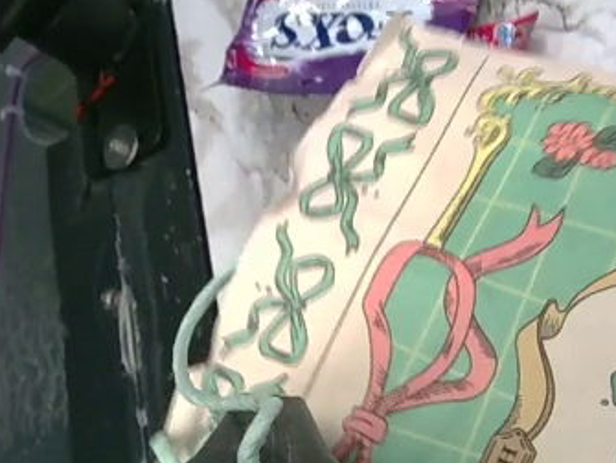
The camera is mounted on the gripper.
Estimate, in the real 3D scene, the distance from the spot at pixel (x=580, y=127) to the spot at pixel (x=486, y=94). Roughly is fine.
1 inch

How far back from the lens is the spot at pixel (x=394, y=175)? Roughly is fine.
7 inches

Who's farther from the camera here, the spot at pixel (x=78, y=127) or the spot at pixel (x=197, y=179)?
the spot at pixel (x=78, y=127)

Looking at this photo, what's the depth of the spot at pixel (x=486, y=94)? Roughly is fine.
7 inches

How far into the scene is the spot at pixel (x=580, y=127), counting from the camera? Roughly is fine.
6 inches

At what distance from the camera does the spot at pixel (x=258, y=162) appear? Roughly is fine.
17 inches

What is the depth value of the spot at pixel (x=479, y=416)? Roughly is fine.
6 inches

